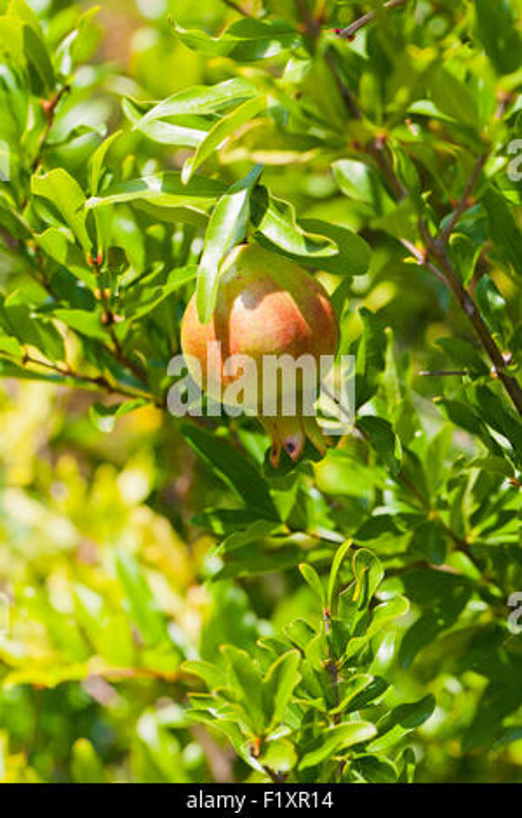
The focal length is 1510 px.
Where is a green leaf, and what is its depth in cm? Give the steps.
Location: (223, 239)
Endpoints: (199, 317), (258, 166)
Apparent size = √((258 − 199)² + (317 − 166)²) = 162 px
True size ≈ 5.9 cm
Distance from the camera = focal length × true size / apparent size = 1510 × 5.9 / 162 = 55.0 cm
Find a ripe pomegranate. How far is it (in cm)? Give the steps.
Location: (260, 333)
Endpoints: (246, 244), (277, 465)
Apparent size = √((277 − 246)² + (465 − 244)²) = 223 px
True size ≈ 8.4 cm
Distance from the camera = focal length × true size / apparent size = 1510 × 8.4 / 223 = 56.9 cm
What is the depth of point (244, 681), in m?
0.56
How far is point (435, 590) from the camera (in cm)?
69.9
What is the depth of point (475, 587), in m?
0.71
